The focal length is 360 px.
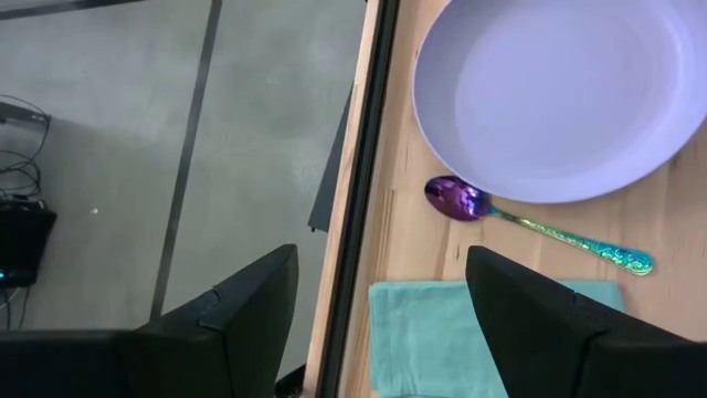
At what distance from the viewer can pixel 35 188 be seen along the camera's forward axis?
7.089 ft

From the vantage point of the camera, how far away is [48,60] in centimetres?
230.8

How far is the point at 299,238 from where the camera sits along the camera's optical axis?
4.686 ft

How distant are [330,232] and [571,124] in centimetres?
27.7

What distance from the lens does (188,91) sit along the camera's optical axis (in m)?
1.777

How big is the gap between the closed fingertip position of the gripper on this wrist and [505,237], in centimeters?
28.3

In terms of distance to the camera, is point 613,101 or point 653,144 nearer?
point 653,144

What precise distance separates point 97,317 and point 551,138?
224.5 cm

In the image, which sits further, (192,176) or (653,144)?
(192,176)

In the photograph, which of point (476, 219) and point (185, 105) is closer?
point (476, 219)

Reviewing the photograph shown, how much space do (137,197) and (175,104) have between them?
0.515 meters

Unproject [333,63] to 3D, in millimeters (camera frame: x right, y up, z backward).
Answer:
(-94, 569, -1470)

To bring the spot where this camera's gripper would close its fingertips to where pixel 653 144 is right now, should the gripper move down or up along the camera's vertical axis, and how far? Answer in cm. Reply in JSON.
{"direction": "up", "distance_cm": 6.8}

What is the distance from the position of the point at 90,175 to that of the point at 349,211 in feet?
7.195

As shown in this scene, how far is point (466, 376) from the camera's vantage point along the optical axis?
1.138 feet

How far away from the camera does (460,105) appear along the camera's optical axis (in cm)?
38.6

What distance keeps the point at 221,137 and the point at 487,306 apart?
1723 millimetres

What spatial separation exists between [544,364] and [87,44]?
2861 mm

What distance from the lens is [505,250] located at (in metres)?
0.354

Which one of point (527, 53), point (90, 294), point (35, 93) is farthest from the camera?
point (35, 93)

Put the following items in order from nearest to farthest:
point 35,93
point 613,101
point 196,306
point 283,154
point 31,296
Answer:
point 196,306 < point 613,101 < point 283,154 < point 31,296 < point 35,93

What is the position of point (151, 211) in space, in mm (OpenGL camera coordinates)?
(-1018, -49, -1774)

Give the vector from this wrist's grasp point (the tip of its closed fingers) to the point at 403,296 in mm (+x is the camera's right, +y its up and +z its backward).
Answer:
(41, -81, -269)

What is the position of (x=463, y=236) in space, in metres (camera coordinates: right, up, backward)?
(0.112, -0.035, -0.371)

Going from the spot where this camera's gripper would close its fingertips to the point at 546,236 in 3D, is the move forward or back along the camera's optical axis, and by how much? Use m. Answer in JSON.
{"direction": "forward", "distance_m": 0.231}

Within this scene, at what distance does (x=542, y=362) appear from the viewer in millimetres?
72

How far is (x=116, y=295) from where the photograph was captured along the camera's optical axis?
1807mm
